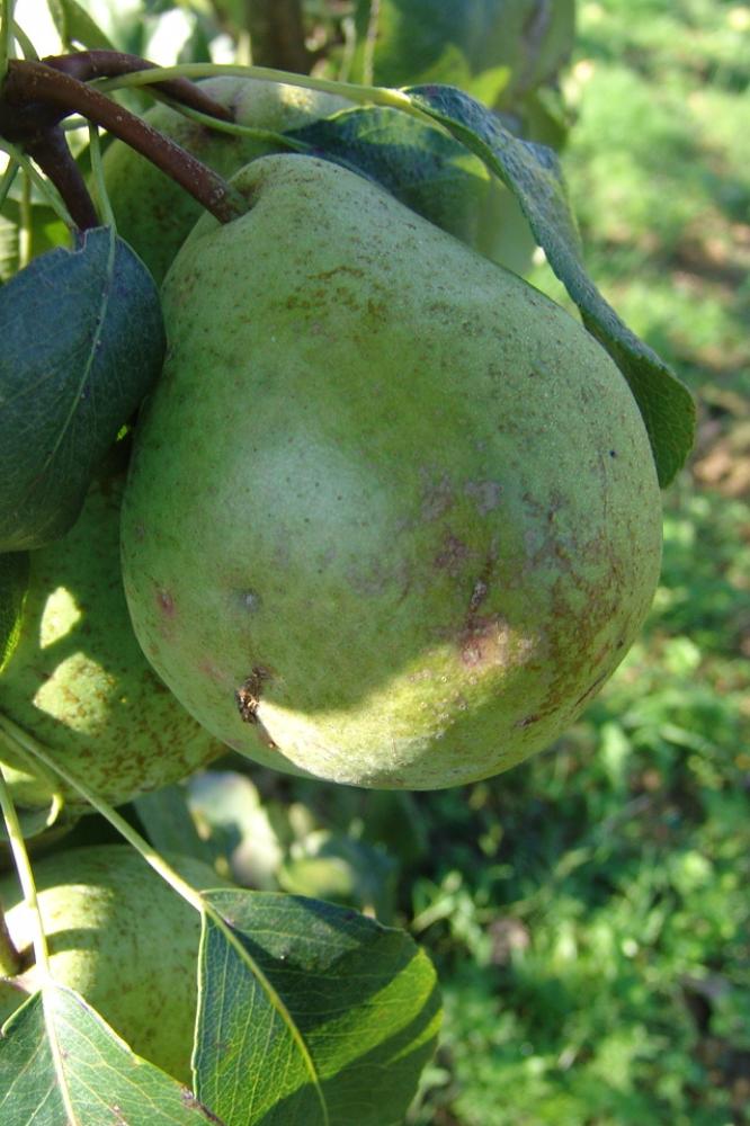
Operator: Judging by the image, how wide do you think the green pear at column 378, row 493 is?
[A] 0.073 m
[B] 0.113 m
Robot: A
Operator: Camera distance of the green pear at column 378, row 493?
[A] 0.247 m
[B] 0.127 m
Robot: A
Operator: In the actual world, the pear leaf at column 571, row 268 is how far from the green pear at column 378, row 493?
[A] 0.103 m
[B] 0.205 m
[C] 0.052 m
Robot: C
